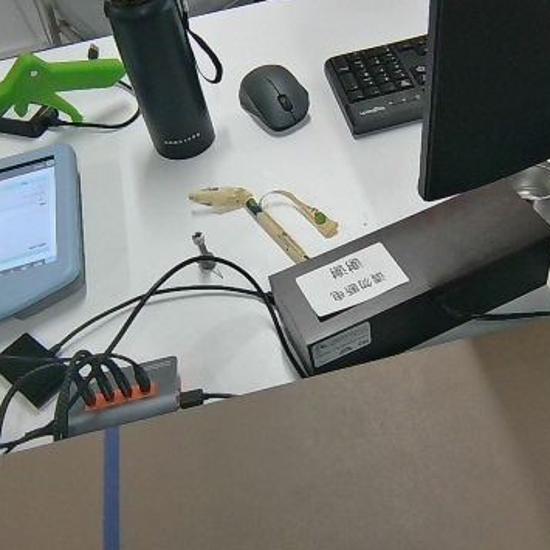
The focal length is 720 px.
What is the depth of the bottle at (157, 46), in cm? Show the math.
Actual span ≈ 6.7 cm
Endpoints: (123, 59), (186, 37)
Apparent span = sqrt((186 - 123)^2 + (59 - 37)^2) = 67 px
Depth = focal length * actual span / apparent span = 720 * 6.7 / 67 = 72.0 cm
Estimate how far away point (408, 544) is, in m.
0.404
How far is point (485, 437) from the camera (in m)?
0.440
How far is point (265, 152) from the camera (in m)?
0.797
